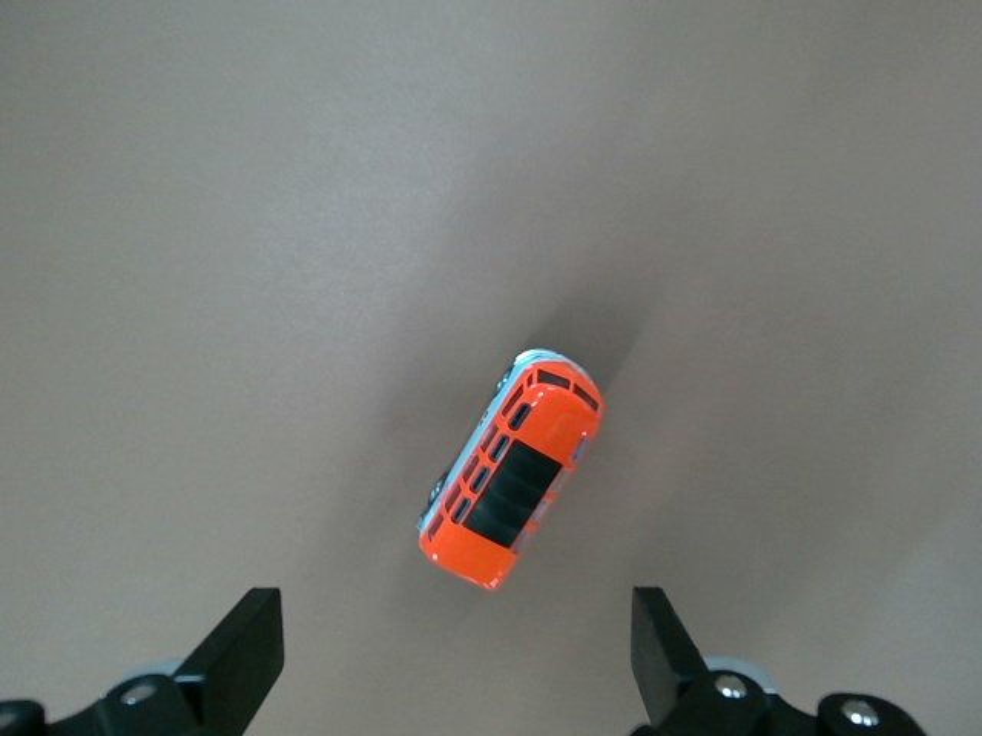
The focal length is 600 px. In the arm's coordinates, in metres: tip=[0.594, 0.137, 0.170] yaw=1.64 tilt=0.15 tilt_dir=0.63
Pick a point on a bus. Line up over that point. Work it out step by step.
Bus: at (511, 473)
Going straight down, the gripper lands at: (452, 420)
Gap right in the picture ≈ 0.027 m
Gap up in the picture ≈ -0.010 m
Picture right, in the arm's axes = (cos(yaw), sin(yaw)) = (cos(1.64), sin(1.64)) = (-0.069, 0.998)
Picture up, in the arm's axes = (-sin(yaw), cos(yaw)) = (-0.998, -0.069)
Move = gap right × picture right + gap up × picture up = 0.027 × (-0.069, 0.998) + (-0.010) × (-0.998, -0.069) = (0.008, 0.028) m
Goal = tip + move = (0.594, 0.137) + (0.008, 0.028) = (0.602, 0.165) m
Length of the move = √(0.008² + 0.028²) = 0.029 m
Already lined up (within 0.02 m)? 0.029 ≥ 0.02, so no
